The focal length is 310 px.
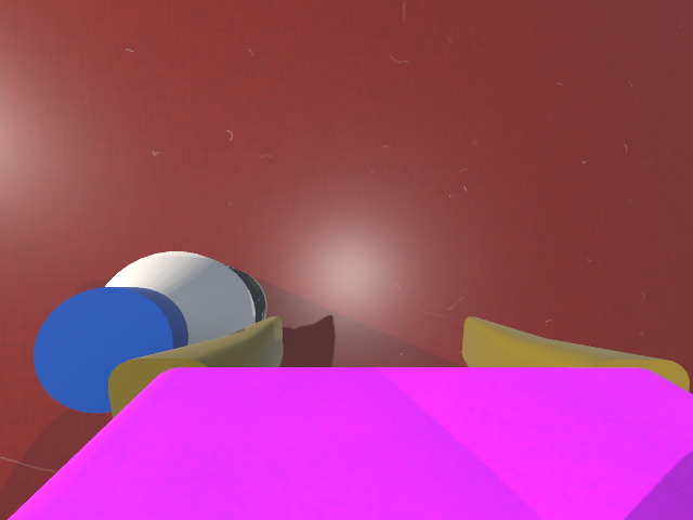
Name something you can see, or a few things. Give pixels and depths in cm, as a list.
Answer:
- bottle [140,322]: 7.8 cm

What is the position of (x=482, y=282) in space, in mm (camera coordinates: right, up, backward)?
(119, -19, -275)

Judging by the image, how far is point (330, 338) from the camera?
9.67 inches

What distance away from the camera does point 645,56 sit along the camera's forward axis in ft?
1.104

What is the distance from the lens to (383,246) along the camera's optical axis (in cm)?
26.1

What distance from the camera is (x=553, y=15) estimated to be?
1.041 feet

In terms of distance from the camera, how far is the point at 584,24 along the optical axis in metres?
0.324

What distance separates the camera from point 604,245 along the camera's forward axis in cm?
30.4

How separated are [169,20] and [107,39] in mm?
47

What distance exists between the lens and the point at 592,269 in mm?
299

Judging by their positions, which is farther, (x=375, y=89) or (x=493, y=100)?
(x=493, y=100)

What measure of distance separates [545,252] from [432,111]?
166 millimetres

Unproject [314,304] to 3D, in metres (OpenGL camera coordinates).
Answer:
(-0.025, -0.035, -0.246)

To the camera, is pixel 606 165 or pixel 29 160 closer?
pixel 29 160

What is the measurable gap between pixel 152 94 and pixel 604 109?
16.44 inches

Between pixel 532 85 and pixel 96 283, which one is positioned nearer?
pixel 96 283

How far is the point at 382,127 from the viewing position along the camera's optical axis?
0.270m

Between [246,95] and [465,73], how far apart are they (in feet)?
0.651
